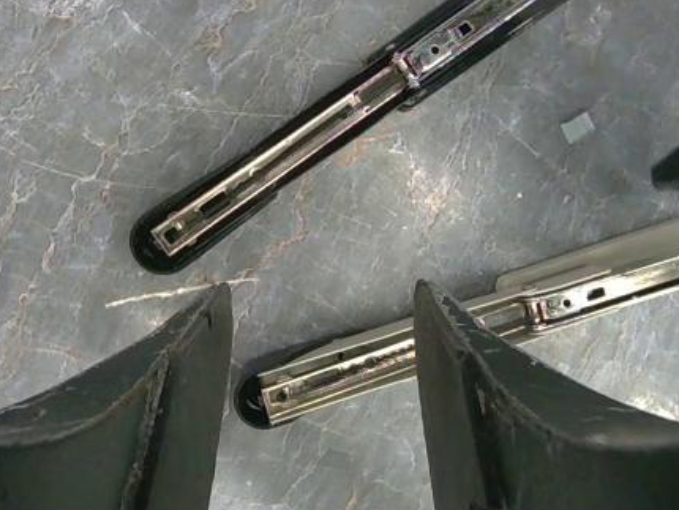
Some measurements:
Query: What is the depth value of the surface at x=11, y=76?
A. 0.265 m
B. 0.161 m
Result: A. 0.265 m
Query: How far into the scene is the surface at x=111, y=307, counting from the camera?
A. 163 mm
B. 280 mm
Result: B. 280 mm
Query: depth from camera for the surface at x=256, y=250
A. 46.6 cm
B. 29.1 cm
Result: B. 29.1 cm
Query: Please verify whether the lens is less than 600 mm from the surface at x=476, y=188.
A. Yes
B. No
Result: A. Yes
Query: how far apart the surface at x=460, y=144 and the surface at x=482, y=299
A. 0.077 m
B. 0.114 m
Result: A. 0.077 m
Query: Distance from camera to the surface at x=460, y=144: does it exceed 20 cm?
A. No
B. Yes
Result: B. Yes
